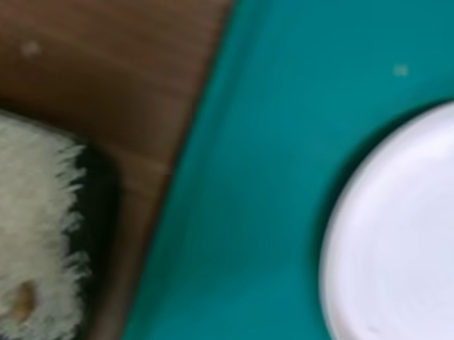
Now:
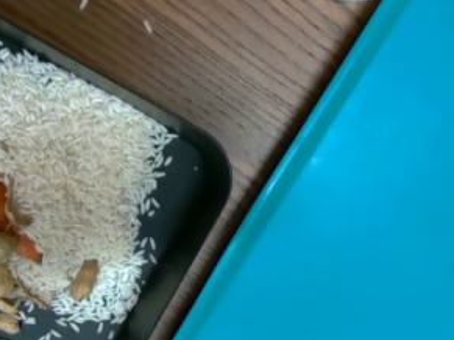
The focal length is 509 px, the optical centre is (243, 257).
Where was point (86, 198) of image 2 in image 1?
[6, 223]
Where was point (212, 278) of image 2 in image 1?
[145, 280]
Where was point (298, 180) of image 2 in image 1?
[215, 167]
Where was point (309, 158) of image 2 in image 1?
[220, 143]
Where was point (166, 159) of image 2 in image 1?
[79, 171]
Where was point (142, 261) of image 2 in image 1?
[79, 275]
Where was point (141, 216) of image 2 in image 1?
[67, 231]
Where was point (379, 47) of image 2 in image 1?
[267, 16]
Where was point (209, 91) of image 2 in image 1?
[106, 96]
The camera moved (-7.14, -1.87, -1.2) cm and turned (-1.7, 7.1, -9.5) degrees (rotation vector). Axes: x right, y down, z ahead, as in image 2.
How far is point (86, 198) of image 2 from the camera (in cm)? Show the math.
Match in image 1: (6, 223)
Lens distortion: small
With the camera's turn undone = (6, 223) rotated by (1.7, -7.1, 9.5) degrees = (-66, 158)
Disparity in x = -66 - 86 = -152 px
Pixels from centre = -66 - 243 = -309 px
Depth = (focal length * move right - pixels from centre * move ahead) / disparity = (509 * (-7.14) - (-309) * (-1.2)) / (-152) = (-3634.26 - 370.8) / (-152) = -4005.06 / (-152) = 26.3 cm
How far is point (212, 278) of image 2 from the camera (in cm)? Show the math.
Match in image 1: (145, 280)
Lens distortion: small
With the camera's turn undone = (145, 280) rotated by (1.7, -7.1, 9.5) degrees = (77, 243)
Disparity in x = 77 - 212 = -135 px
Pixels from centre = 77 - 243 = -166 px
Depth = (focal length * move right - pixels from centre * move ahead) / disparity = (509 * (-7.14) - (-166) * (-1.2)) / (-135) = (-3634.26 - 199.2) / (-135) = -3833.46 / (-135) = 28.4 cm
